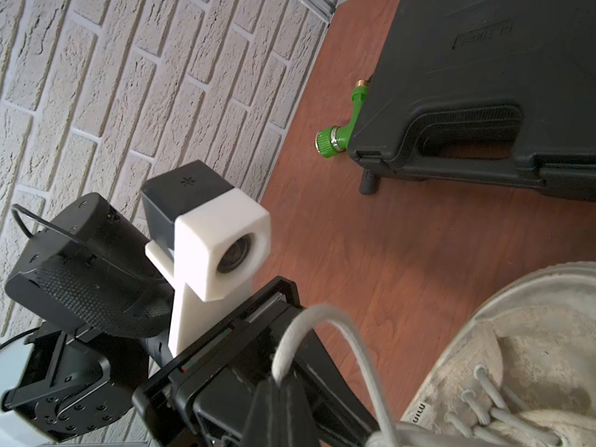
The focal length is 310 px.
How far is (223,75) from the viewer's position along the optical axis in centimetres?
59.6

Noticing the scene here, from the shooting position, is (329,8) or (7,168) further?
(329,8)

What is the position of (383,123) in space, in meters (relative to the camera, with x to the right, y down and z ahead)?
(0.079, -0.087, 0.295)

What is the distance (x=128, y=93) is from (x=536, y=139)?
0.570 metres

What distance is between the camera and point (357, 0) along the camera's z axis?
1.765ft

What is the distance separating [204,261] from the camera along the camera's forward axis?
113 mm

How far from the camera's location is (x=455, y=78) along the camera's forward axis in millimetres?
244

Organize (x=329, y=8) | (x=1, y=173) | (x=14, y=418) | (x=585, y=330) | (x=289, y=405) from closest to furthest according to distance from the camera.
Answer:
(x=289, y=405), (x=585, y=330), (x=14, y=418), (x=1, y=173), (x=329, y=8)

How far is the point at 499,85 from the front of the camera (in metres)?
0.216

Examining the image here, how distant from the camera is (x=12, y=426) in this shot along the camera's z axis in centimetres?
20.9

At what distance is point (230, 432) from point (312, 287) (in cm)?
29.0

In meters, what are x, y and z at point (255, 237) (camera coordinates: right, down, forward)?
(-0.018, 0.005, 0.125)

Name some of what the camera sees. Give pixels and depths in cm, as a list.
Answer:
- green hose nozzle [335, 137]: 42.0 cm

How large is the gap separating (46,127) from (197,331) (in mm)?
515

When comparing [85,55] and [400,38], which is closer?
[400,38]

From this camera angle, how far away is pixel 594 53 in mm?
180

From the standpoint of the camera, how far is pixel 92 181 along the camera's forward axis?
52.6 cm

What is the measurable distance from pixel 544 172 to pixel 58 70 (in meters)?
0.620
